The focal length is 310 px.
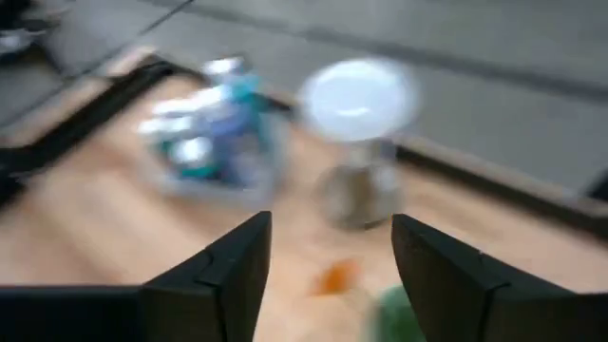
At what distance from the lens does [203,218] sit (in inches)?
16.21

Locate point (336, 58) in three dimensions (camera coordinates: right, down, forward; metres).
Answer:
(0.213, -0.753, 2.022)

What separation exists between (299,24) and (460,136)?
1.537 m

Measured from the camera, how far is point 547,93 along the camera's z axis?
1.535 metres

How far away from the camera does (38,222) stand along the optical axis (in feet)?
1.504

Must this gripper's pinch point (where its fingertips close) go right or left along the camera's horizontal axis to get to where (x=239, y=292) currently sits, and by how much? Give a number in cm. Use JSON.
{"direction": "left", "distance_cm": 2.6}

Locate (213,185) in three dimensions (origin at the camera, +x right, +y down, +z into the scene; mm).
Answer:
(-109, 15, 371)

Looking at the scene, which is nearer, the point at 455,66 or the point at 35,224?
the point at 35,224

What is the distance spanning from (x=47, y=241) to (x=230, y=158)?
32.2 centimetres

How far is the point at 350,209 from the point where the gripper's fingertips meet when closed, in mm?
262

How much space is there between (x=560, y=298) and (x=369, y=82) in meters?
0.230

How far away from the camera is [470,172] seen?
367 mm

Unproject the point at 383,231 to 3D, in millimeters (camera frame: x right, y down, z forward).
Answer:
(92, 68, 360)

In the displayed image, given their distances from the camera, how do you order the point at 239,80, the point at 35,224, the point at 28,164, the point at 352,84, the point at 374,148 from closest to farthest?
the point at 352,84 < the point at 374,148 < the point at 239,80 < the point at 35,224 < the point at 28,164

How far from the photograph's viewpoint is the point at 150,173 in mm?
479

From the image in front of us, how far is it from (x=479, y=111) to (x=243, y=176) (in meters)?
1.550

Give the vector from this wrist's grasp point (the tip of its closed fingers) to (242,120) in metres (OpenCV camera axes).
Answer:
(-0.073, -0.072, 0.205)

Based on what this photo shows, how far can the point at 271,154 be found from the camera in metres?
0.374

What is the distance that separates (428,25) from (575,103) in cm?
99.7

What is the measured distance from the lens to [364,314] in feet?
1.018

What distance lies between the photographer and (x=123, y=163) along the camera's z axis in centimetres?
50.2

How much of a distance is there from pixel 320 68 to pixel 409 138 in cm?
170.0

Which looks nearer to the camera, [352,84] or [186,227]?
[352,84]

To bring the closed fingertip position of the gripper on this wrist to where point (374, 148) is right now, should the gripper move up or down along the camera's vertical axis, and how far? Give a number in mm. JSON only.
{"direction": "up", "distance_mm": 42}

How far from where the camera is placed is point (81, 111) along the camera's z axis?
591 mm

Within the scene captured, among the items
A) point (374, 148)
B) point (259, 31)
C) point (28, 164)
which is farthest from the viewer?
point (259, 31)

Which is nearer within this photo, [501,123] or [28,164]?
[28,164]
